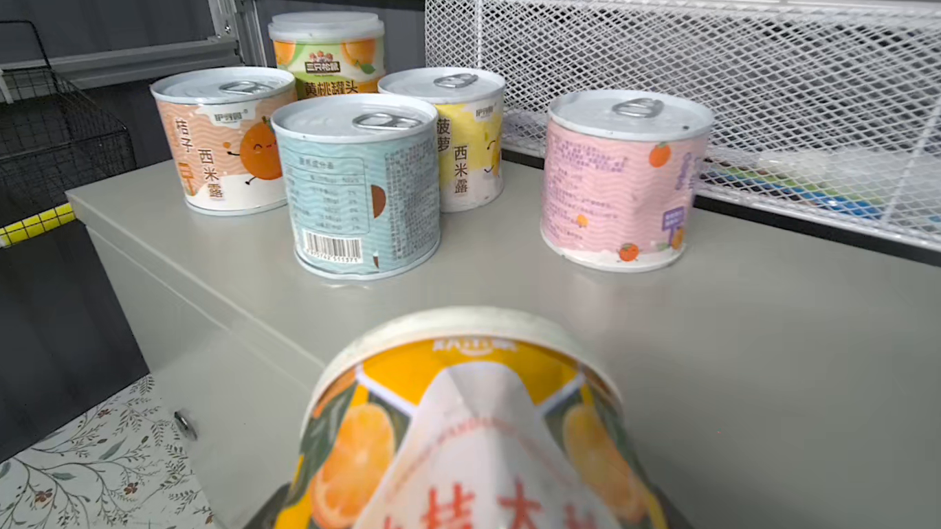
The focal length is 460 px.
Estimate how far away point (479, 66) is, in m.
0.350
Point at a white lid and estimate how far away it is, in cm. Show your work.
Pixel: (612, 113)
Endpoints: (548, 110), (713, 120)
Apparent span = √((713 − 548)² + (120 − 110)²) = 165 px
True span ≈ 7.4 cm
Distance from the camera = focal length × true span ÷ apparent span = 460 × 7.4 ÷ 165 = 20.6 cm
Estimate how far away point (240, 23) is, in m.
0.660
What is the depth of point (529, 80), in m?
0.334
